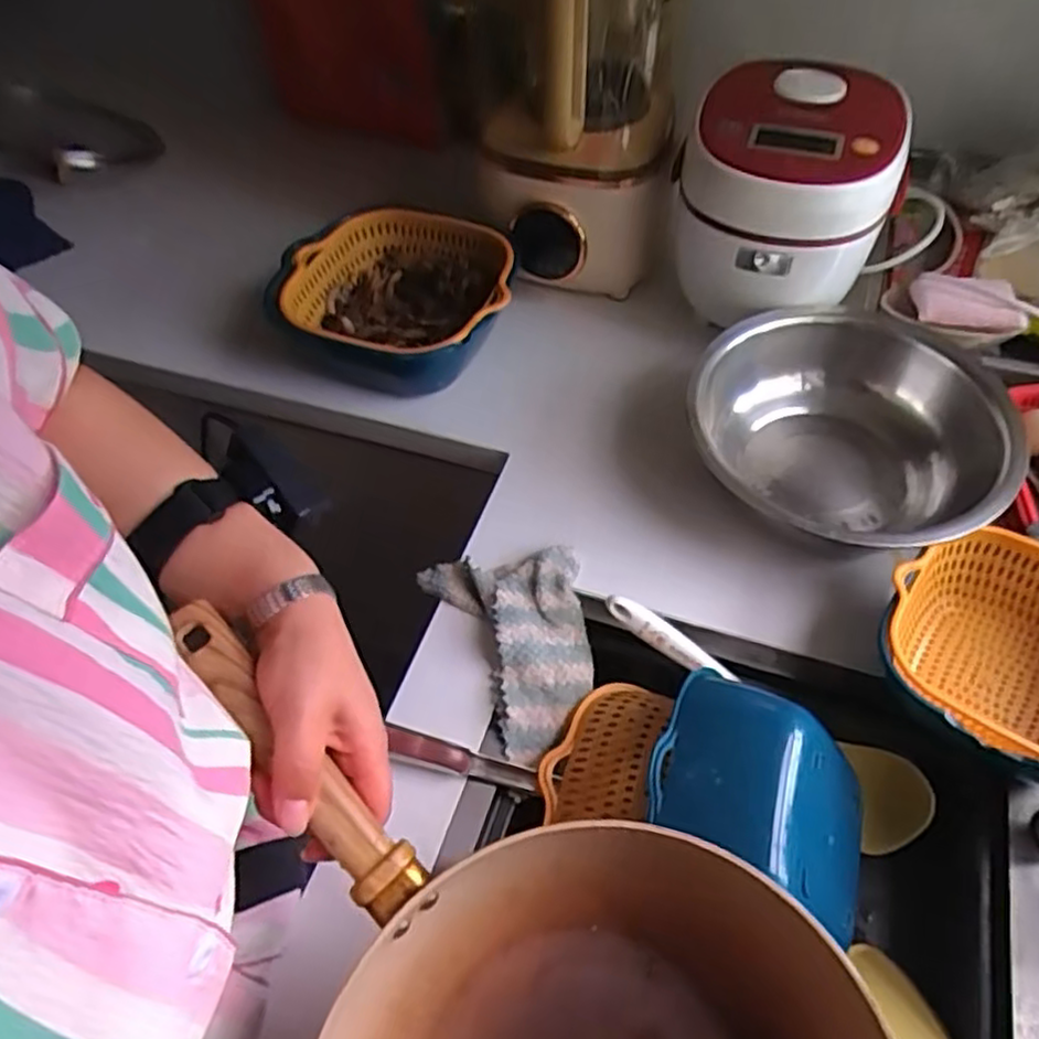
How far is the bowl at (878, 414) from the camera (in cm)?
71.0
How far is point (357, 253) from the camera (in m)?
0.780
